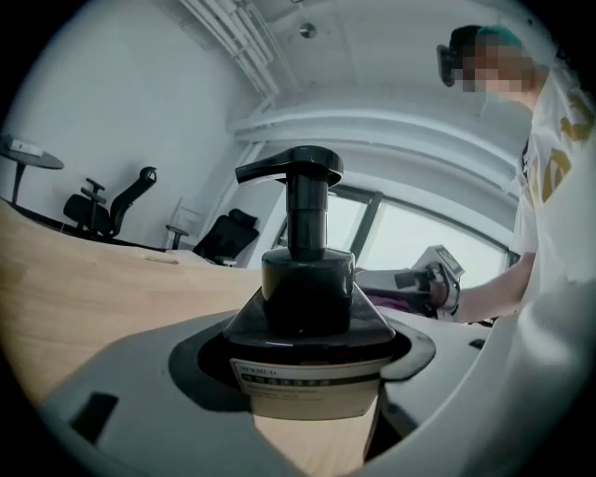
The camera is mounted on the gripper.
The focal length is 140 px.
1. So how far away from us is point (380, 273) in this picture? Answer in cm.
I'd say 15.6 centimeters.
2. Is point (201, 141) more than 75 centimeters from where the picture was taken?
Yes.
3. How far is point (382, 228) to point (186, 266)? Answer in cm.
It comes to 150.7 centimeters.
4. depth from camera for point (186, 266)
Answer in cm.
It's about 37.3 centimeters away.
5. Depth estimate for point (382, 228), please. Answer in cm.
About 130.7 centimeters from the camera.
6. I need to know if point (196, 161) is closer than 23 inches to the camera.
No.
